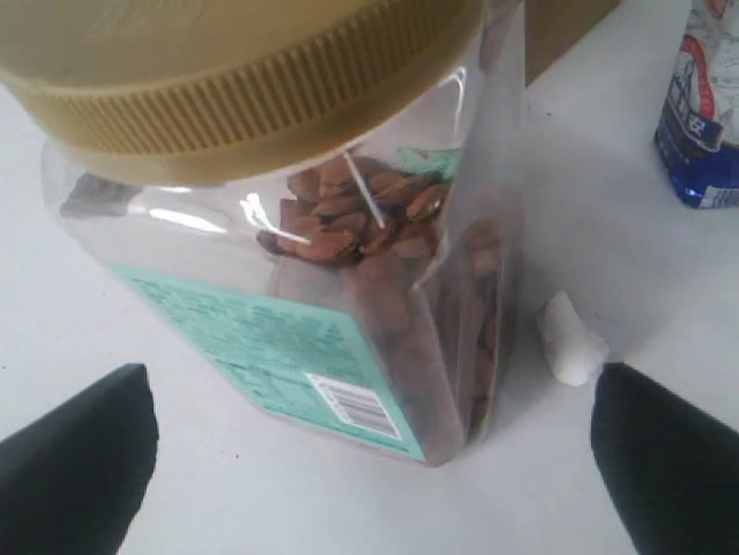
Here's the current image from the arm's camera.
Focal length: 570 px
**Give the 3D distance separating pixel (644, 490) and pixel (192, 382).**
7.1 inches.

**How far away does pixel (553, 148) sit from the point where this was shot?**
10.5 inches.

**What's the length of the vector from pixel (553, 148) to pixel (612, 487)?**
7.3 inches.

**Next: depth of pixel (192, 382) minus depth of pixel (336, 450).**
1.2 inches.

**Which is the closer of the two, pixel (612, 330) or pixel (719, 42)?**
Pixel (719, 42).

**Estimate how far from the lens pixel (644, 490) is.**
3.9 inches.

**Compute the depth of pixel (612, 487) in camera coordinates.**
4.4 inches.

